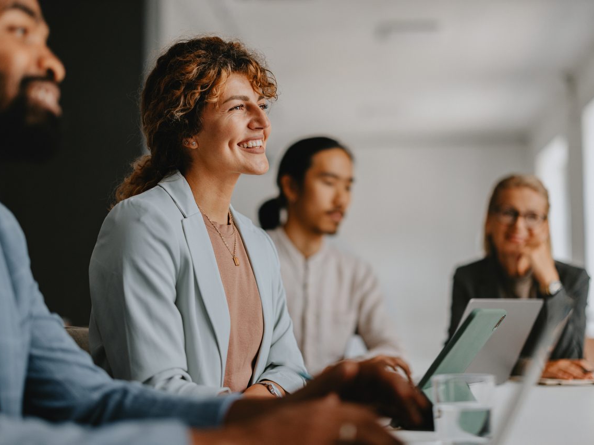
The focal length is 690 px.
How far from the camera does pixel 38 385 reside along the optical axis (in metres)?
0.95

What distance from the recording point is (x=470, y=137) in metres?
11.0

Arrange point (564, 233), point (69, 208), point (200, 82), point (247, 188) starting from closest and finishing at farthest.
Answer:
point (200, 82), point (69, 208), point (564, 233), point (247, 188)

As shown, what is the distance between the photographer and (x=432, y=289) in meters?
11.5

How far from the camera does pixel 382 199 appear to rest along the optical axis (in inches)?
454

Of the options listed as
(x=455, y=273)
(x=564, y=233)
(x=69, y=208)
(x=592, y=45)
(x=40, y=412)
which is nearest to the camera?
(x=40, y=412)

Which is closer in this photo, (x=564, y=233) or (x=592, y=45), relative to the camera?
(x=592, y=45)

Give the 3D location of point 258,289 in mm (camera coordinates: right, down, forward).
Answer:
(-86, 152, 1568)

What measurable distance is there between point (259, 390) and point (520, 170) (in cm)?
1021

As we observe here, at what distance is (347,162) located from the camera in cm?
301

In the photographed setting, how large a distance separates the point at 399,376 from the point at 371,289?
194 cm

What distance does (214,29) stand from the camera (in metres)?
5.94

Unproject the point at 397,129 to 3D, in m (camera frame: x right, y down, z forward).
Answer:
(1.54, -1.43, 10.59)

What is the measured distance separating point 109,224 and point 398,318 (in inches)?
408

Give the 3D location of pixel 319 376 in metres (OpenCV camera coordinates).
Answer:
(0.03, 0.21, 0.93)

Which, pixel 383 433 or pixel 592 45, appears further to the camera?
pixel 592 45

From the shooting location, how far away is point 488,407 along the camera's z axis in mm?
885

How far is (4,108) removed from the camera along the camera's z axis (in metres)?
0.90

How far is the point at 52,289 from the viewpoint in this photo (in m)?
3.89

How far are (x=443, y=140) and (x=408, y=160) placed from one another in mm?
638

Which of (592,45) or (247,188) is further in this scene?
(247,188)

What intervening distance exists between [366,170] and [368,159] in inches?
6.9

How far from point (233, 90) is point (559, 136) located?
7663 mm
